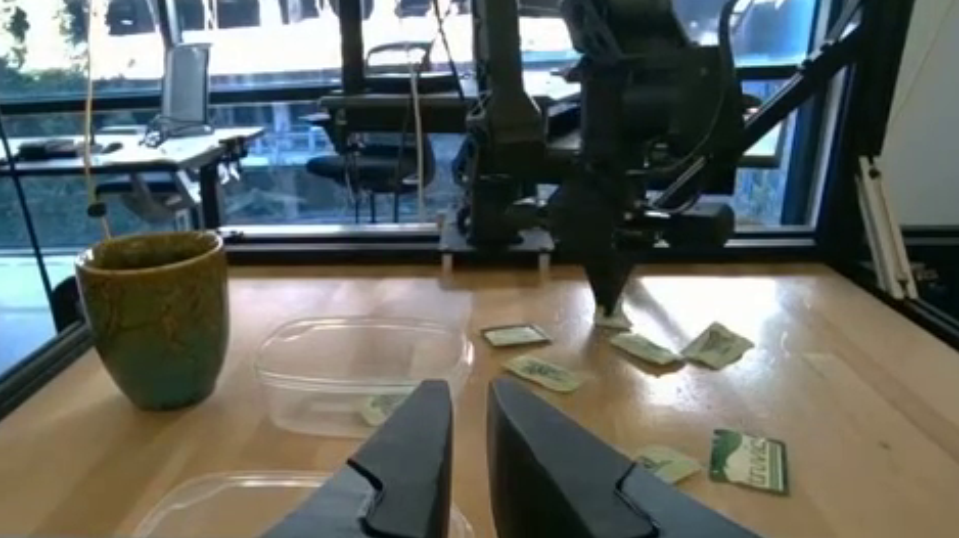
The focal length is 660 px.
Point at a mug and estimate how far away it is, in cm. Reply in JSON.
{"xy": [152, 277], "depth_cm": 42.7}
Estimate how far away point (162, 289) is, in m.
0.43
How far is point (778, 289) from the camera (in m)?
0.64
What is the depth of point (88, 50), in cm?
318.5
